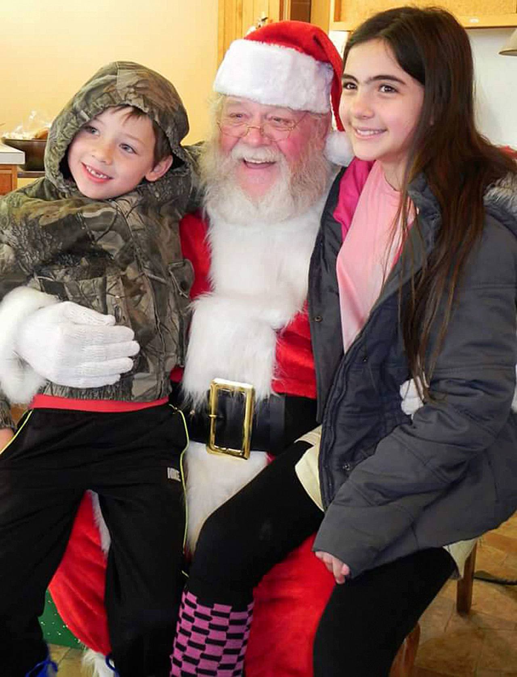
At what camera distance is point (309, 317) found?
5.00ft

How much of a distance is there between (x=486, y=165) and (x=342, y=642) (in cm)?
76

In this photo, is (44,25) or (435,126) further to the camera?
(44,25)

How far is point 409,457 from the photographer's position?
124 centimetres

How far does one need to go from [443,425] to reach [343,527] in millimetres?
208

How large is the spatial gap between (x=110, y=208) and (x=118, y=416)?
0.38 m

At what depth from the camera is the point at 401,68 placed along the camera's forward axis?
1.37 metres

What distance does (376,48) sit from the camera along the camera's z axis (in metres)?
1.39

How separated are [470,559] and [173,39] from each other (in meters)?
4.02

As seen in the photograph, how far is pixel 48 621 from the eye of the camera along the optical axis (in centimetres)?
181

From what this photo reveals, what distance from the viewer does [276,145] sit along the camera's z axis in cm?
167

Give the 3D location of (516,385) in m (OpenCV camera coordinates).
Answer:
(0.39, 0.07, 1.28)

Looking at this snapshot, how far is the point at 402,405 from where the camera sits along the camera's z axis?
4.45ft

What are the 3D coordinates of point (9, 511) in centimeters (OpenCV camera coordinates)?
(-42, 29, 144)

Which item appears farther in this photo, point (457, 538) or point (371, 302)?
point (371, 302)

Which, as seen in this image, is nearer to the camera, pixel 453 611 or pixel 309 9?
pixel 453 611

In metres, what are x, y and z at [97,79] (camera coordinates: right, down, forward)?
(-0.30, -0.48, 1.56)

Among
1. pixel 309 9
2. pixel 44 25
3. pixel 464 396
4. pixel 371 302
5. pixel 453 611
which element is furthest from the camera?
pixel 44 25

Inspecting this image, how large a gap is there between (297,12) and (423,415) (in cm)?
316

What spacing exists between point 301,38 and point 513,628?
143 centimetres

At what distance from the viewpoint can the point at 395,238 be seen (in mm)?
1426

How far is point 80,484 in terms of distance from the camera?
1497 mm

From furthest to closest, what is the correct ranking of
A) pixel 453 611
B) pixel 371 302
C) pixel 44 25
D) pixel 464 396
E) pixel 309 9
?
1. pixel 44 25
2. pixel 309 9
3. pixel 453 611
4. pixel 371 302
5. pixel 464 396
